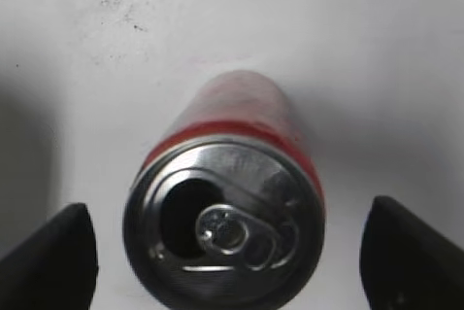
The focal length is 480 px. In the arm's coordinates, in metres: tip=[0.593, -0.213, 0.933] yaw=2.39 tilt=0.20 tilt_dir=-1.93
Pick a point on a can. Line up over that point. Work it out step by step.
Can: at (225, 234)
Going straight down, the gripper lands at: (231, 230)
Gap right in the picture: about -0.001 m
Gap up in the picture: about -0.001 m
Picture right, in the arm's axes = (cos(yaw), sin(yaw)) = (cos(2.39), sin(2.39)) = (-0.731, 0.683)
Picture up, in the arm's axes = (-sin(yaw), cos(yaw)) = (-0.683, -0.731)
Move = gap right * picture right + gap up * picture up = -0.001 * (-0.731, 0.683) + (-0.001) * (-0.683, -0.731) = (0.001, 0.000) m
Target = tip + move = (0.593, -0.213) + (0.001, 0.000) = (0.594, -0.213) m
Distance to move = sqrt(0.001^2 + 0.000^2) = 0.001 m
Lined up to begin with (within 0.02 m)? 0.001 < 0.02, so yes
